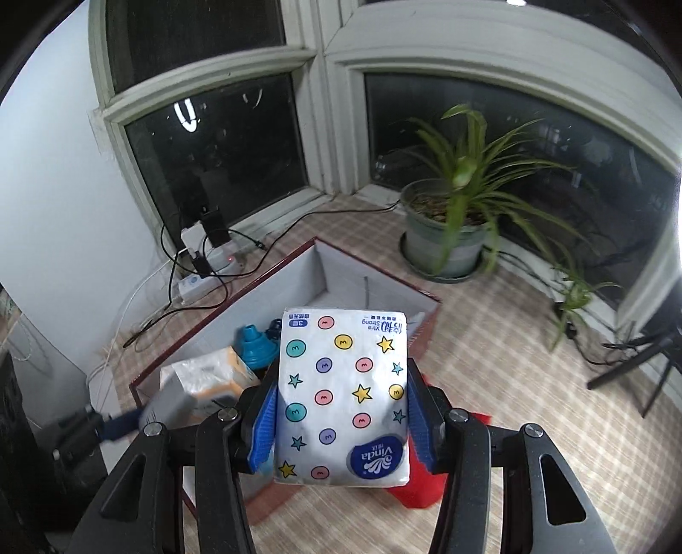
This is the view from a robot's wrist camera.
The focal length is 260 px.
camera to point (342, 437) distance pls
(A) 54 millimeters
(B) 88 millimeters
(B)
For this image, determine the depth of the white dotted tissue pack located at (343, 392).
(A) 95 millimeters
(B) 204 millimeters
(A)
At what distance from the camera does point (462, 372) appear?
(A) 301 millimeters
(B) 847 millimeters
(C) 1421 millimeters
(D) 505 millimeters
(A)
Which is further into the scene, point (544, 277) or point (243, 386)?
(A) point (243, 386)
(B) point (544, 277)
(B)
Which is closest to the camera between point (310, 92) and point (454, 481)?
(A) point (454, 481)
(B) point (310, 92)
(A)
Estimate how far from the lens point (328, 125) is.
(A) 492 millimeters
(B) 227 millimeters
(A)
